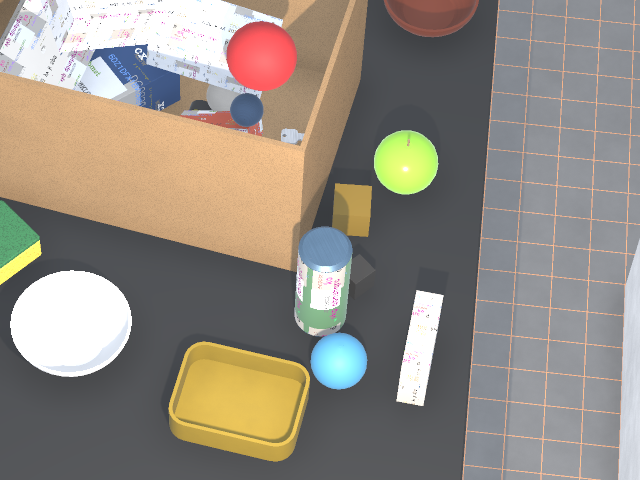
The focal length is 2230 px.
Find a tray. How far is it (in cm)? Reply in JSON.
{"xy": [239, 401], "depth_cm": 223.4}
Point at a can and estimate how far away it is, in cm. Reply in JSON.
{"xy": [322, 281], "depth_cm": 218.5}
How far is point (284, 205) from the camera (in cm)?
222.2
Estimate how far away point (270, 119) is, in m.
2.42
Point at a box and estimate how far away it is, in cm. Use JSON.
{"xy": [201, 40], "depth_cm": 228.6}
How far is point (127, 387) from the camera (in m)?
2.24
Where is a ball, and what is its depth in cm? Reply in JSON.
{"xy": [246, 109], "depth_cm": 226.2}
